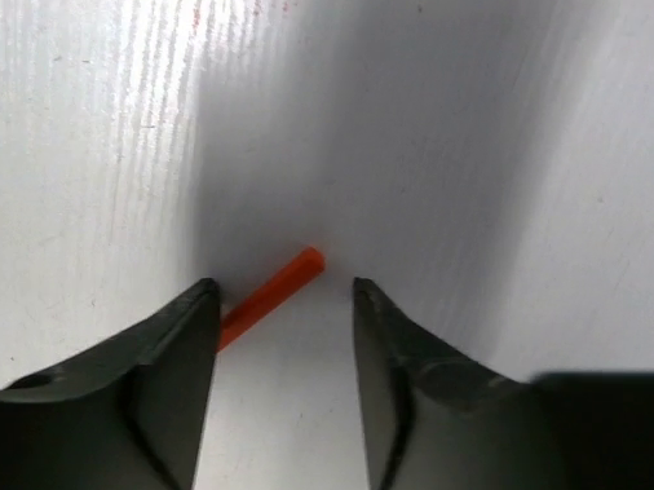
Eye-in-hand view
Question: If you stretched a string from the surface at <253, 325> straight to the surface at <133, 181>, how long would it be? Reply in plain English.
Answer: That's roughly 2.2 in.

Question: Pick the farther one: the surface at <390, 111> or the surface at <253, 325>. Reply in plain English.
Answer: Looks like the surface at <253, 325>.

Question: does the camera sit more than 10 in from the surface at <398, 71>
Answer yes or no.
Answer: no

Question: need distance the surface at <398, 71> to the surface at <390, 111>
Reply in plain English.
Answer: About 0.4 in apart.

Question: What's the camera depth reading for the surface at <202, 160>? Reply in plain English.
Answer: About 5.1 in.

